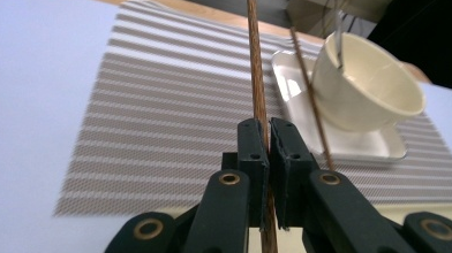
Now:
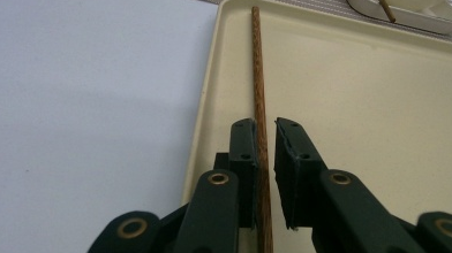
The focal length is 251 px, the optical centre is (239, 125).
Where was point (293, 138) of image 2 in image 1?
on the gripper
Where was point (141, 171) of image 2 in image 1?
out of view
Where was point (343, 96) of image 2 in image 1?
out of view
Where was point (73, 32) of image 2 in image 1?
out of view
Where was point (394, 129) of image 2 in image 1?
out of view
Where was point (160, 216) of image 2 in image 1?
on the gripper
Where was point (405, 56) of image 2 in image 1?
hidden
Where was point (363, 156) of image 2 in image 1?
out of view
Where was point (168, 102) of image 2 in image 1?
out of view
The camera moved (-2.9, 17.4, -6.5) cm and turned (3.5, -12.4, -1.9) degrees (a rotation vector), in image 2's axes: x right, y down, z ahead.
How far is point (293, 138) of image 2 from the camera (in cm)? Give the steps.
Match in image 1: it moves with the camera, so can't triangulate
Estimated depth ≈ 8.6 cm
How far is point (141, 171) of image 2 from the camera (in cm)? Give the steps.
Match in image 1: out of view, so can't triangulate
Estimated depth ≈ 11.1 cm
